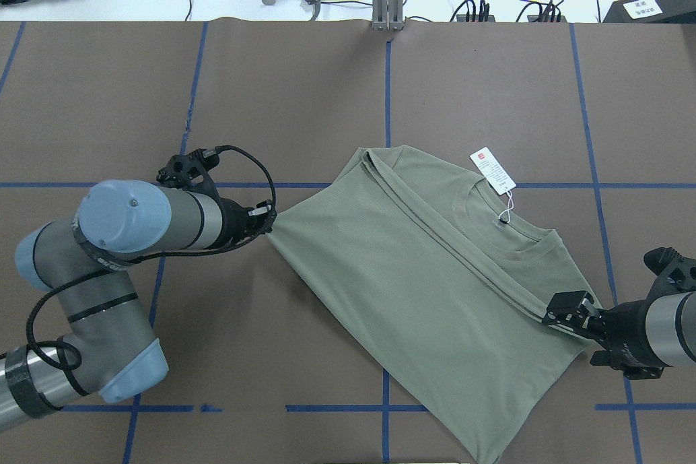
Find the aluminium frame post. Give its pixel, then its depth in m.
(387, 15), 0.991 m
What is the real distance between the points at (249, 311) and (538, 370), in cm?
49.3
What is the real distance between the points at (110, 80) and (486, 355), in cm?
93.2
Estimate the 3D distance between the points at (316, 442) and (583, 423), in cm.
42.5
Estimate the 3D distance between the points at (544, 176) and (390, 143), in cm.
30.5
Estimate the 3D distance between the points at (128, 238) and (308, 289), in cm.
37.3
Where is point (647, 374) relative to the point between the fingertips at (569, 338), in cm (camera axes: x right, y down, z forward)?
6.6, 2.7, -8.2
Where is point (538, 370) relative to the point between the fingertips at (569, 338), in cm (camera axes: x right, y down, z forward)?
-1.8, 7.1, 9.2
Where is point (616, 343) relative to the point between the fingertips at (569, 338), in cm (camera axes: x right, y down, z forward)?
0.4, -2.1, -13.3
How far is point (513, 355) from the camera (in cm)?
77.0
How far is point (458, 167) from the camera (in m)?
0.906
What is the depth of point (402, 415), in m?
0.756
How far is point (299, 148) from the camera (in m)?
0.929
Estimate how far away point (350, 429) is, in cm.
74.6
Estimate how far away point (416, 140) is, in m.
0.936
